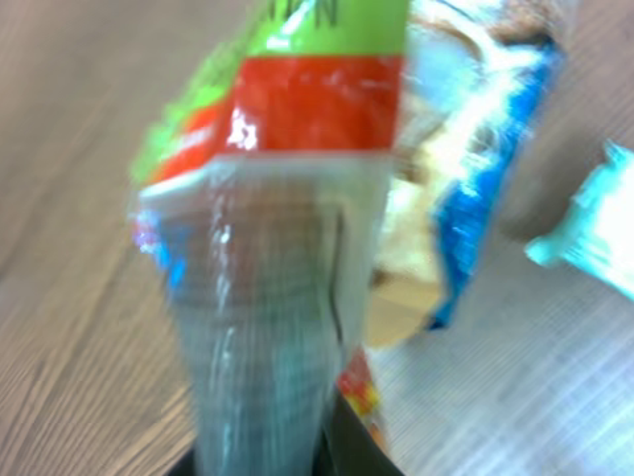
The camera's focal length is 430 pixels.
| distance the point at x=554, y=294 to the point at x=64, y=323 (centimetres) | 41 |
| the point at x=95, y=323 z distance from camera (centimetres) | 38 |
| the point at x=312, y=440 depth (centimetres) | 7 |
